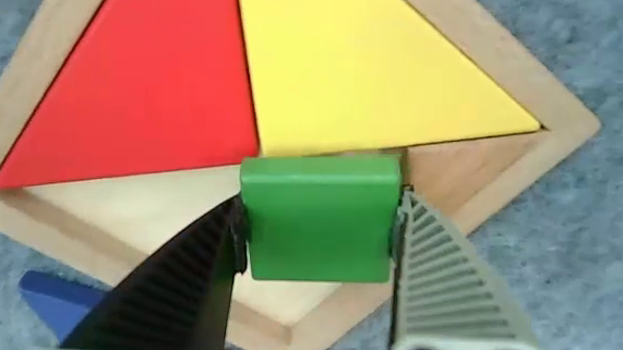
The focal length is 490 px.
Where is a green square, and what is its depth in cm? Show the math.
Pixel: (316, 242)
Edges: (247, 218), (394, 218)
Span in the image = 394 - 247 = 147 px
Physical span ≈ 3.6 cm
Depth = focal length * physical span / span in the image = 490 * 3.6 / 147 = 12.0 cm
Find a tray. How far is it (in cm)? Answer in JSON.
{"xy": [482, 36], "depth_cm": 10.9}
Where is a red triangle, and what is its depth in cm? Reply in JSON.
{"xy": [142, 61], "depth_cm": 11.0}
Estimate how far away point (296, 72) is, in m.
0.111
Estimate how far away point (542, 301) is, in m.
0.164
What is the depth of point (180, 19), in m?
0.105
